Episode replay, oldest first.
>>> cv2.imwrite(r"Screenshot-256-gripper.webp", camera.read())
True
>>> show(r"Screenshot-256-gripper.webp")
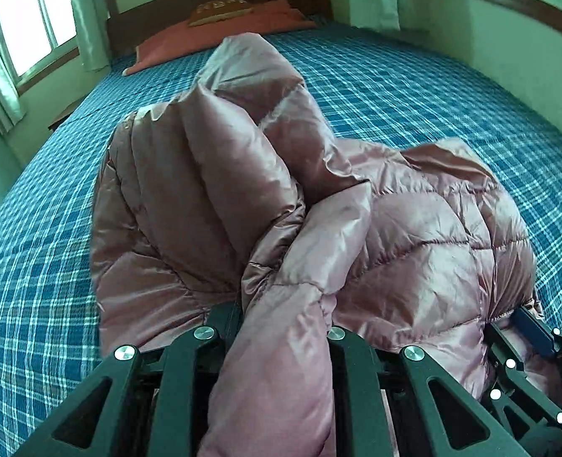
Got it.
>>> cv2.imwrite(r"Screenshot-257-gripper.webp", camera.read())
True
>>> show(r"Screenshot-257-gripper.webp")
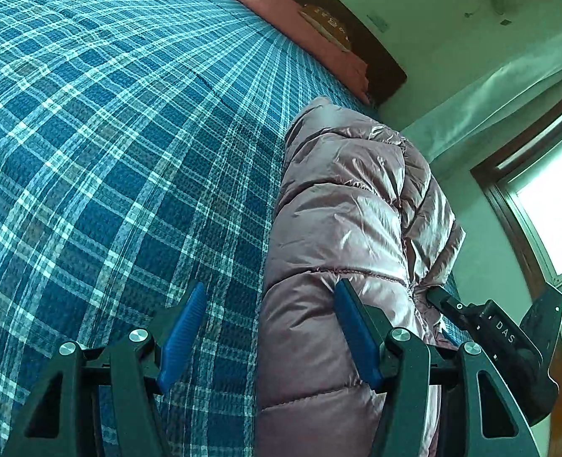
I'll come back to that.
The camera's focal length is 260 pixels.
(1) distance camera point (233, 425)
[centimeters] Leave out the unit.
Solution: 11.3
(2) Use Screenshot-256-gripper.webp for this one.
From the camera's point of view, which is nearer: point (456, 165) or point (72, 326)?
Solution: point (72, 326)
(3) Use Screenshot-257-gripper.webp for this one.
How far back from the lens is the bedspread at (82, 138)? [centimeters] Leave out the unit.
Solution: 12.2
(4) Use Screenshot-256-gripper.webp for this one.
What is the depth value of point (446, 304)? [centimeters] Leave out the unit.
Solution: 13.0
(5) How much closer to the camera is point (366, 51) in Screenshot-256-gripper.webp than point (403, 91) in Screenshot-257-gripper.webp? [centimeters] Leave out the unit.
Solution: 102.7
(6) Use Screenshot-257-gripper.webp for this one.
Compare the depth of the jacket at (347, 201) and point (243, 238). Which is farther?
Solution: point (243, 238)
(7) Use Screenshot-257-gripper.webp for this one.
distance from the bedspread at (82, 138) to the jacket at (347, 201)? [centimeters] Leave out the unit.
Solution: 17.1
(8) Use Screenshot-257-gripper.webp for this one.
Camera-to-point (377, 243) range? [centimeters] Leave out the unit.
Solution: 13.9
